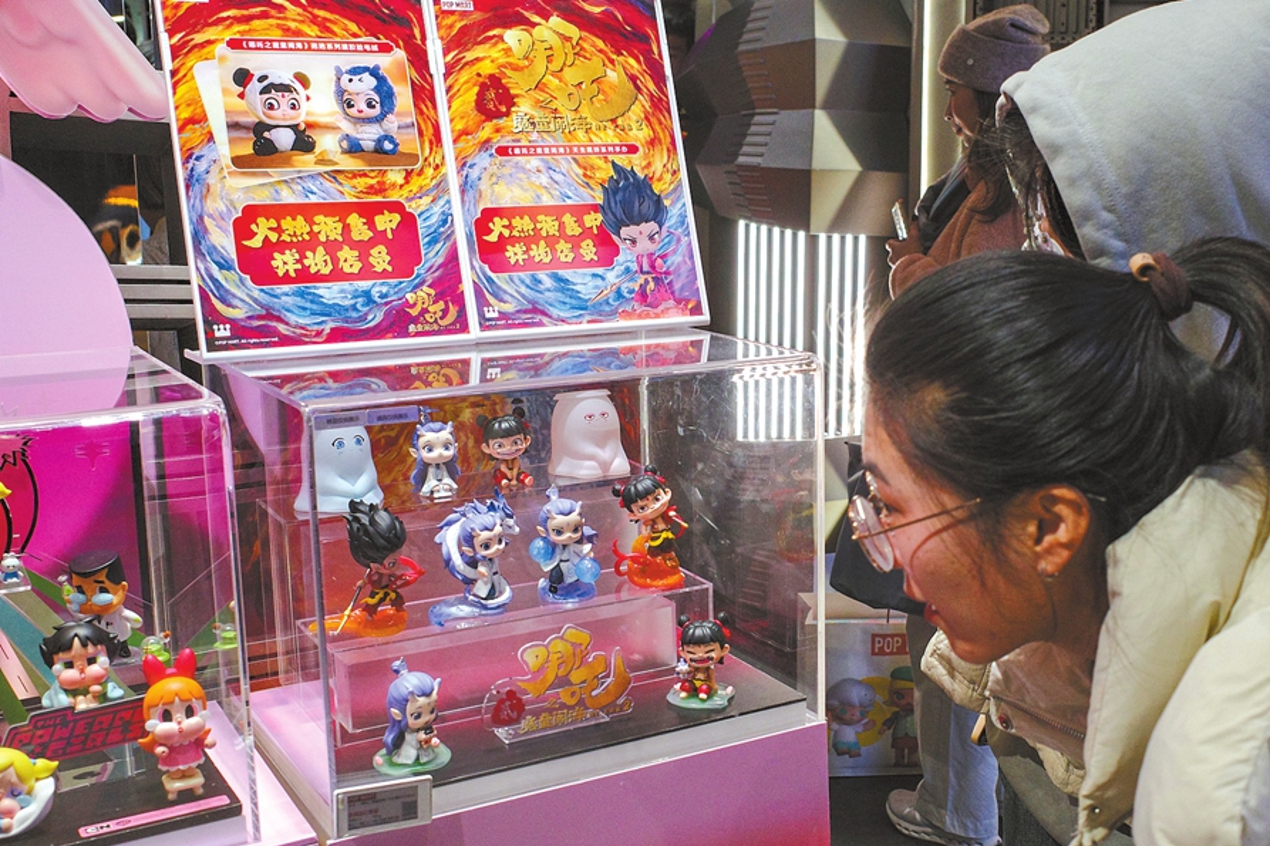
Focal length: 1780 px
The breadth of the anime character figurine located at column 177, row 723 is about 0.05 meters.
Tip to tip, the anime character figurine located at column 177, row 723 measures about 0.11 meters.
